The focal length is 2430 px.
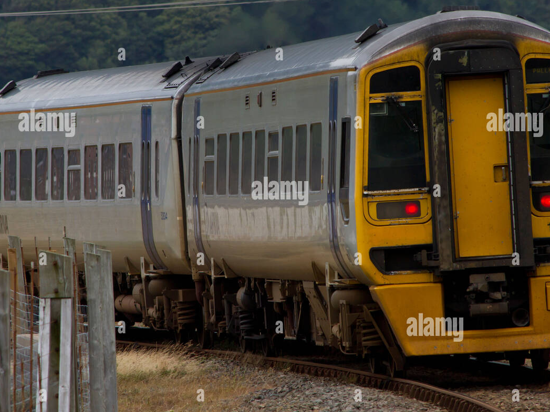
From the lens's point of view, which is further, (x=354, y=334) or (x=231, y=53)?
(x=231, y=53)

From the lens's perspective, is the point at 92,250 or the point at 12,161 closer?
the point at 92,250

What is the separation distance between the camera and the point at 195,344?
36.7 meters

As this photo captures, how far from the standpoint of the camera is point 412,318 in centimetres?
2420

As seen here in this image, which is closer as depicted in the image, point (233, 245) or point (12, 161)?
point (233, 245)

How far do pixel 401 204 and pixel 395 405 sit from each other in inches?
89.5

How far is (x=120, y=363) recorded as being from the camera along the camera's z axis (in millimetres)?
30668

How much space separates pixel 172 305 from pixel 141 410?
12125mm

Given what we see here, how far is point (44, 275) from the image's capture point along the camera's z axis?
15900mm

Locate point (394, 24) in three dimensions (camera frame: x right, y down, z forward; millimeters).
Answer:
(1291, -1954, 26208)

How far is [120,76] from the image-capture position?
38076 millimetres

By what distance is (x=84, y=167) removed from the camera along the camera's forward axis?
37102 mm

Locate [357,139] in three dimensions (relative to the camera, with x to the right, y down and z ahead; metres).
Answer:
(0.81, -0.65, 23.84)

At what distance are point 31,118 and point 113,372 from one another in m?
22.1

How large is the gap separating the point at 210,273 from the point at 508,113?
952 cm

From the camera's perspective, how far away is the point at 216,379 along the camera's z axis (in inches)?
1122

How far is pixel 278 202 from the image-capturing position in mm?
28047

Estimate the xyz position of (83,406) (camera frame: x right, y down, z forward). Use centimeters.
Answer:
(-155, 162, 1964)

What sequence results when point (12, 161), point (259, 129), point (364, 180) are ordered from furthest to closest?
point (12, 161), point (259, 129), point (364, 180)

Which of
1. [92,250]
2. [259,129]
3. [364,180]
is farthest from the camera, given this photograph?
[259,129]

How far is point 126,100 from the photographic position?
116ft

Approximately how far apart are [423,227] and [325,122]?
1.93m

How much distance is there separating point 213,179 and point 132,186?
401 centimetres
